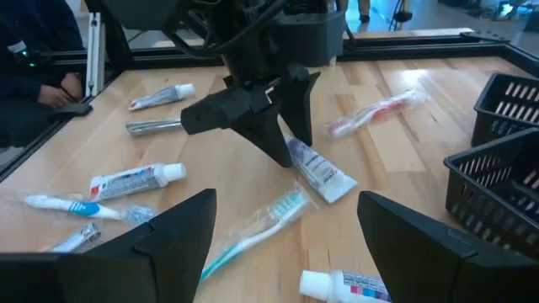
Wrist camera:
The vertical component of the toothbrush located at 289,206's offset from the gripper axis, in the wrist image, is 72 millimetres down.
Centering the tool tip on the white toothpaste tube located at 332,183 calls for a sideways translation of 52 millimetres to the right.
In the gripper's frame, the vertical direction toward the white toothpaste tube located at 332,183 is down.
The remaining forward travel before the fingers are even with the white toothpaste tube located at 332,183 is 143 millimetres.
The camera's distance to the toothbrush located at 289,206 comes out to 239 millimetres.
